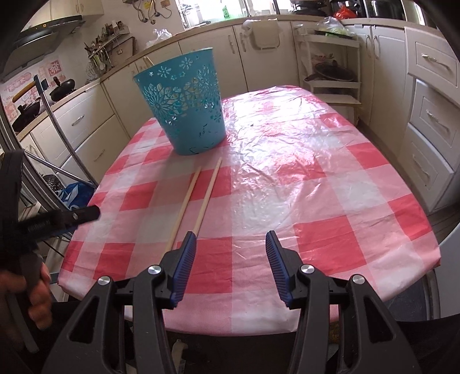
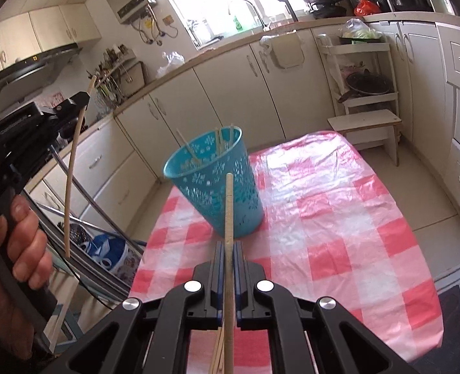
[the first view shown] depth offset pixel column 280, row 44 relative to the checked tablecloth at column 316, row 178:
61.7 cm
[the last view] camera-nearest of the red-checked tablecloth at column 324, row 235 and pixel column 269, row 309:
pixel column 269, row 309
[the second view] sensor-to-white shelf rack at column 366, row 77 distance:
79.1 cm
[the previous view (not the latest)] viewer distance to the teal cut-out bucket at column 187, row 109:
22.6 cm
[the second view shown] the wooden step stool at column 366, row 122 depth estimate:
75.0 cm
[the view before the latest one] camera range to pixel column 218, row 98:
25.5 cm
